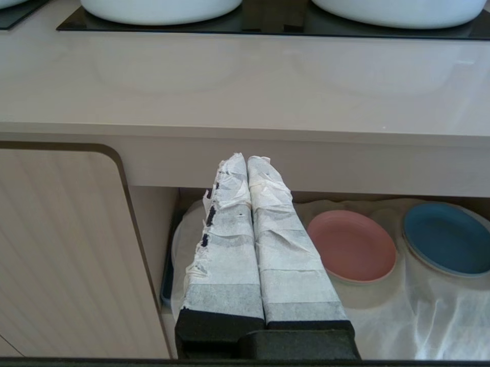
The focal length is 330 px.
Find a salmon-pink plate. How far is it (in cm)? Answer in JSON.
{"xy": [354, 245], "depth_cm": 74.9}
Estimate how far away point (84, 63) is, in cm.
47.0
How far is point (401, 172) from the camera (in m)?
0.404
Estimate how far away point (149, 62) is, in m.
0.473
